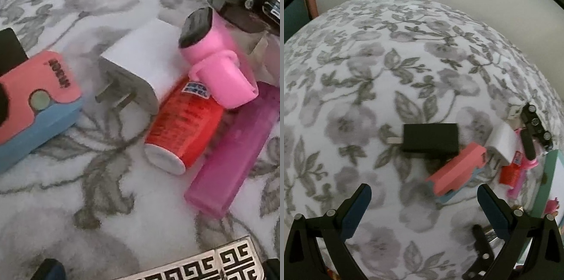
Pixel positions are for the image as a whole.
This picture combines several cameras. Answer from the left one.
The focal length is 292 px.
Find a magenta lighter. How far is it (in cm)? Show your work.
Position in the image: (231, 150)
Edge pixels: (219, 138), (256, 159)
Apparent size = √((256 − 219)² + (159 − 138)²) = 43 px
Real size ≈ 2.0 cm
Depth = focal length × real size ÷ apparent size = 292 × 2.0 ÷ 43 = 13.6 cm
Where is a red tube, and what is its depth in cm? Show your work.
Position in the image: (183, 119)
Edge pixels: (158, 112), (208, 143)
Apparent size = √((208 − 158)² + (143 − 112)²) = 59 px
Real size ≈ 2.7 cm
Depth = focal length × real size ÷ apparent size = 292 × 2.7 ÷ 59 = 13.4 cm
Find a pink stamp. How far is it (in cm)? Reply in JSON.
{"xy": [214, 57], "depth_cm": 10.4}
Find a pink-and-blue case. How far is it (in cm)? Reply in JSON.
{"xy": [21, 114], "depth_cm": 12.8}
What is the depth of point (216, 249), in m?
0.109
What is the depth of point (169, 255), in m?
0.121
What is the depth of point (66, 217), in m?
0.129
